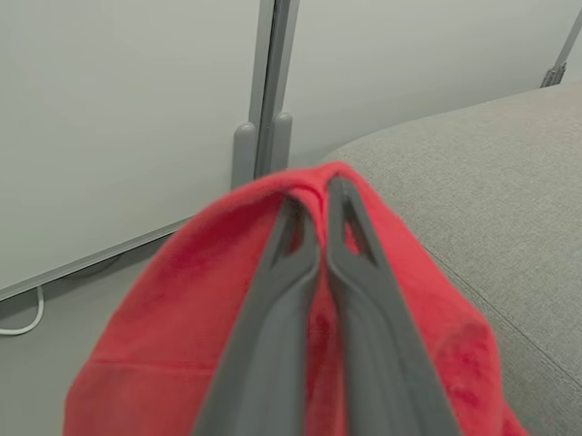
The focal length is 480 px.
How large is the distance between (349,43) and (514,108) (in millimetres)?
305

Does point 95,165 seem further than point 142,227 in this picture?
No

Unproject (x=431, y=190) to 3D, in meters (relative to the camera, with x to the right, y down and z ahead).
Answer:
(0.155, -0.029, 0.508)

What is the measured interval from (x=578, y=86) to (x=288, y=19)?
0.58m

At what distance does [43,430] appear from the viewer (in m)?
0.63

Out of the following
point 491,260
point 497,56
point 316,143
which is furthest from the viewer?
point 497,56

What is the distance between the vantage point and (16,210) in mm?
628

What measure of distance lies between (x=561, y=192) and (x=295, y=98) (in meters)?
0.47

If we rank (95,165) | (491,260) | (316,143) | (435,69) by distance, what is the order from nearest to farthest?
(491,260) → (95,165) → (316,143) → (435,69)

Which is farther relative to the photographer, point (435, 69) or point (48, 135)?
point (435, 69)

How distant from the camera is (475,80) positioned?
1.14 meters

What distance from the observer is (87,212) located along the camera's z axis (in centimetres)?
69.8

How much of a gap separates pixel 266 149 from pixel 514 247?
0.51 metres

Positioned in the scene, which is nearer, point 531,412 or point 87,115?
point 531,412

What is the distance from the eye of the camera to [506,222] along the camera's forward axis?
0.47 metres

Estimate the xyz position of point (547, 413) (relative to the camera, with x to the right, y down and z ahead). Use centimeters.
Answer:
(20.4, 15.6, 37.5)

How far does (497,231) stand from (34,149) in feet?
1.78

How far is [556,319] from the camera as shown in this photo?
1.290 ft

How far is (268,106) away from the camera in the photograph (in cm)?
79.9

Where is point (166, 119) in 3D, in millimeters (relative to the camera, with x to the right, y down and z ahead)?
(-176, -141, 685)

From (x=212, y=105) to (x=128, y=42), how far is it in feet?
0.55

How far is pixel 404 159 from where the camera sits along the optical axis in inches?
21.76

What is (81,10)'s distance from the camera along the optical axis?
1.717ft
